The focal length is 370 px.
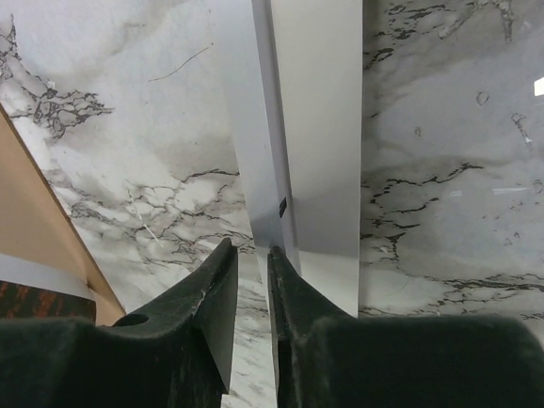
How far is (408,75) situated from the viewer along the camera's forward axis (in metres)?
0.102

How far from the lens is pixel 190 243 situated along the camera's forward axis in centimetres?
20.6

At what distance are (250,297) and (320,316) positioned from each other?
137 millimetres

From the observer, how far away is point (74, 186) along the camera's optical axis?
0.747 feet

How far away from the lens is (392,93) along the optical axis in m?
0.107

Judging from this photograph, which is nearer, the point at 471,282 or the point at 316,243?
the point at 471,282

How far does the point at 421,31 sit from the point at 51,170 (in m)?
0.224

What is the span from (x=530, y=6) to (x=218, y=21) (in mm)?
83

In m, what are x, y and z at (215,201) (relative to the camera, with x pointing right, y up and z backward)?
(-0.027, 0.001, -0.174)

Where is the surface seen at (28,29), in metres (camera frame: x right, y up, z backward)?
(-0.109, 0.078, -0.161)

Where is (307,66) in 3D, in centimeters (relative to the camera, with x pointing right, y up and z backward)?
(1.1, 4.2, -11.2)

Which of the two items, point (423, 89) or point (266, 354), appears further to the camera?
point (266, 354)

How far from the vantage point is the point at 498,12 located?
8.5 cm

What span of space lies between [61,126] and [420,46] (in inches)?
7.11

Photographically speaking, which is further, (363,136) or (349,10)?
(363,136)

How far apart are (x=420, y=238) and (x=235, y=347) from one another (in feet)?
0.579

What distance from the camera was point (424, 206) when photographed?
0.124 meters

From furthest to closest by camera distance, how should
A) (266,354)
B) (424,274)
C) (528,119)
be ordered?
(266,354)
(424,274)
(528,119)

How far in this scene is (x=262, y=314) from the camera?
21.6 cm

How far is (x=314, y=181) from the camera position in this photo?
137 millimetres

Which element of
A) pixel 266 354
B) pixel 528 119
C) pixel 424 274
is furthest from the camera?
pixel 266 354

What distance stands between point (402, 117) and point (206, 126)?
7.5 cm

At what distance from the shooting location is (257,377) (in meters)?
0.277
